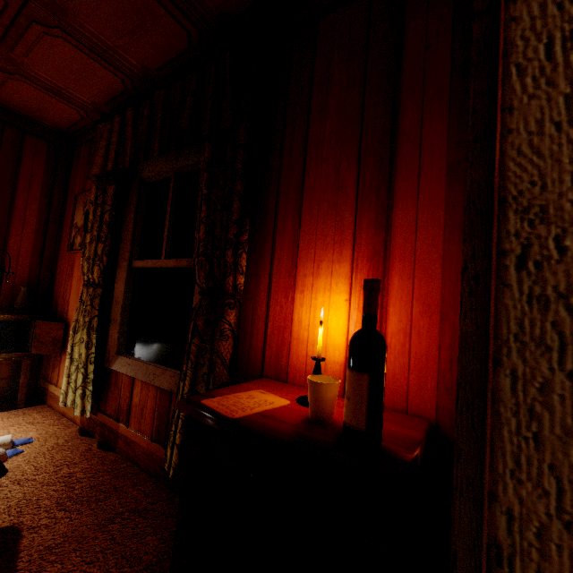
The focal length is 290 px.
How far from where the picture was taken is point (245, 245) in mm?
1491

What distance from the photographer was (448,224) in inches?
43.9

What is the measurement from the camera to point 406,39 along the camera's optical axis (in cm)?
129

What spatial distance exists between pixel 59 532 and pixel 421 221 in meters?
2.24

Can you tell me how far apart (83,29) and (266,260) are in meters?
2.03

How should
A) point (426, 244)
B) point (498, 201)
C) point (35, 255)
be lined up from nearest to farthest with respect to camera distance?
point (498, 201)
point (426, 244)
point (35, 255)

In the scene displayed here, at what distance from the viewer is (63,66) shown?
226 centimetres

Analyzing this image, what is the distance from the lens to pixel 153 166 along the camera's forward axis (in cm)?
227

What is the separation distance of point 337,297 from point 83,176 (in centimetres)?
320

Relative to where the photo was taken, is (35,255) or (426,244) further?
(35,255)

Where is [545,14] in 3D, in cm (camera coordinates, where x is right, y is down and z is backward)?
(42, -44, -46)

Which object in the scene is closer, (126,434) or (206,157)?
(206,157)

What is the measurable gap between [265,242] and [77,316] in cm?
190

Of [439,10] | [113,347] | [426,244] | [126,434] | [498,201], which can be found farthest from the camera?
[113,347]

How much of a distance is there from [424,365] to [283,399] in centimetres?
57

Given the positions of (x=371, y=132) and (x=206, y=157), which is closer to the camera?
(x=371, y=132)

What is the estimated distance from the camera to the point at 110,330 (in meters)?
2.32

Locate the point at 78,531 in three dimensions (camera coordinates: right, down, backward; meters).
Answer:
(-1.03, 1.22, -1.42)

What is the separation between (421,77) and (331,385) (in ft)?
4.37

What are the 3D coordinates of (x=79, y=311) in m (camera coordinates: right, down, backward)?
(-1.75, 0.21, -2.42)

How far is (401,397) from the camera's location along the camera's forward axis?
113cm

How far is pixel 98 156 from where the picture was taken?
2.35m

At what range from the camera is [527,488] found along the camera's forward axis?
1.35 feet
